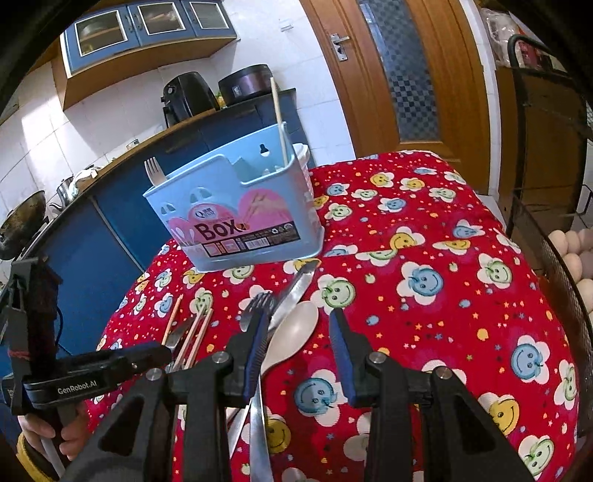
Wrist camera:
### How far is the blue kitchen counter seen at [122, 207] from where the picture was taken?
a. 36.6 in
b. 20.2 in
b

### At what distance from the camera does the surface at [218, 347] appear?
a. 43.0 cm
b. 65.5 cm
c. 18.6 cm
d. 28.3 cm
c

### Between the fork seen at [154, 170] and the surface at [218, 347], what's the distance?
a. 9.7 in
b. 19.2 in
a

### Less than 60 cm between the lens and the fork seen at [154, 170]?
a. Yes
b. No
a

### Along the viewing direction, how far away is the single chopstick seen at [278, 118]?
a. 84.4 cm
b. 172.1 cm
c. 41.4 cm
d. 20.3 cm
d

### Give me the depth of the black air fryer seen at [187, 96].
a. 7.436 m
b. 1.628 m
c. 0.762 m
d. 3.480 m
c

